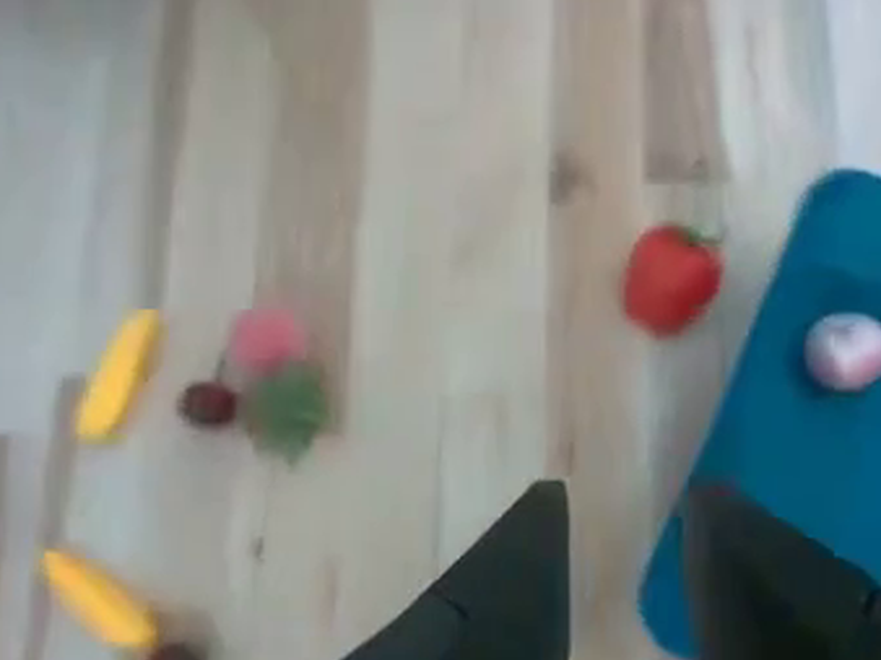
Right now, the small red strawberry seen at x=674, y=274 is 24.2cm from the gripper tips.
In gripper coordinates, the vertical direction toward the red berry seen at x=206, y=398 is down.
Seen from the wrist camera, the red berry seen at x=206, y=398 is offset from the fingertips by 15.3cm left.
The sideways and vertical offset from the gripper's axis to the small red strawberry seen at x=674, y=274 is 4.1cm right and 2.9cm down.
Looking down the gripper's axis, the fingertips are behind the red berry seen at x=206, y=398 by 23.0cm.
